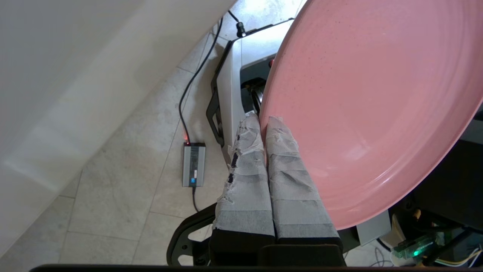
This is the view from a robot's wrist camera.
Prompt: Does the width of the small grey box located at (195,149) exceed 9 inches?
Response: no

